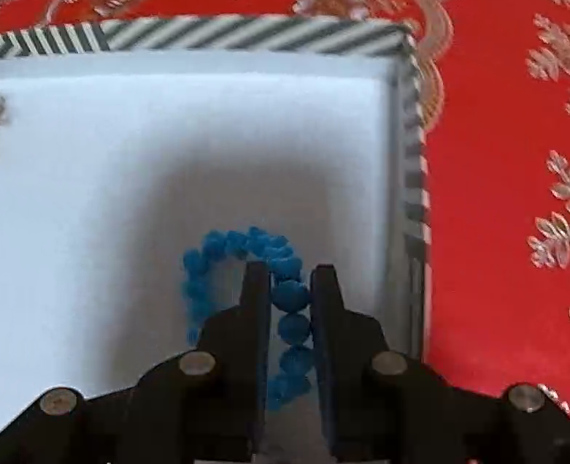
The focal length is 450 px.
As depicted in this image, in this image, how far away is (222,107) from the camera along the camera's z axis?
19.9 cm

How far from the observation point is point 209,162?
187 millimetres

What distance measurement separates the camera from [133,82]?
0.694ft

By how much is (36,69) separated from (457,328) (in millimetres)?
249

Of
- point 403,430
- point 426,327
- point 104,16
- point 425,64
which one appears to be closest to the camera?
point 403,430

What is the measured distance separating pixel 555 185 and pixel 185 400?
0.172 meters

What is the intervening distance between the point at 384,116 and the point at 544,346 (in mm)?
117

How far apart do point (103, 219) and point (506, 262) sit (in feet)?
0.541

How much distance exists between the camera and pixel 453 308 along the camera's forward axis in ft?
0.504

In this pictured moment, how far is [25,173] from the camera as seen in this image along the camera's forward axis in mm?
195

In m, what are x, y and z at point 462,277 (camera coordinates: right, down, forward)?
(0.066, 0.019, 0.158)

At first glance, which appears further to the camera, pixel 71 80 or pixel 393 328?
pixel 71 80

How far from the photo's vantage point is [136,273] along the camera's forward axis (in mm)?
168

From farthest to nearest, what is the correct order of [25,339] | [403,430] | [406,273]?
[25,339], [406,273], [403,430]

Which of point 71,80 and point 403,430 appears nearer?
point 403,430

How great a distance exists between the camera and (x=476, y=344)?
14.7 cm

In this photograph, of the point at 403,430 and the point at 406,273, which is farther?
the point at 406,273

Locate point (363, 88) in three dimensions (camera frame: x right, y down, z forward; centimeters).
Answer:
(3.6, -6.5, 19.5)

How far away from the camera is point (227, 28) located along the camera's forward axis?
0.183 metres

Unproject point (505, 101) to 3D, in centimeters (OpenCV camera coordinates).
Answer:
(10.7, -6.0, 19.0)

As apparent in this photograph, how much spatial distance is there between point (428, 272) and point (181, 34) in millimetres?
151

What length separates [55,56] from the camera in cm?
20.8

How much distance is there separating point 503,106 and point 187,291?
16.3 centimetres
